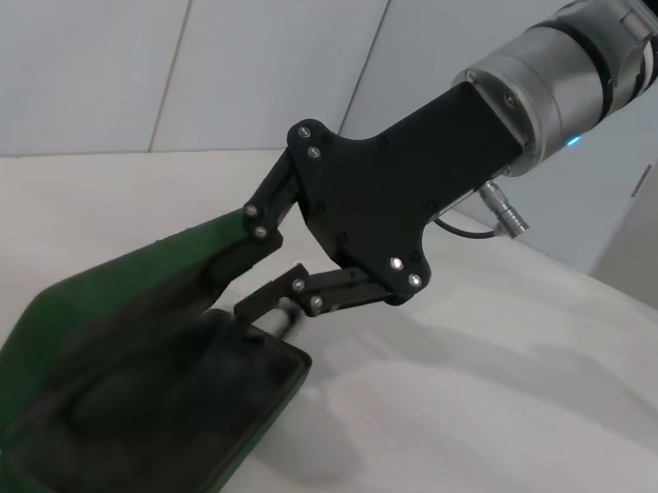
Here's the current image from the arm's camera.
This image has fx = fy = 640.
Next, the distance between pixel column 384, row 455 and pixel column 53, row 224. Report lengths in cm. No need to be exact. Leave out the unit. 25
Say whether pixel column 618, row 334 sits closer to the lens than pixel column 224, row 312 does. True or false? false
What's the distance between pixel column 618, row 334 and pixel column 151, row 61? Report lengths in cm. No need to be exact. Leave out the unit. 50
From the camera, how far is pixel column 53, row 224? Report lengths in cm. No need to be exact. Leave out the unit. 41
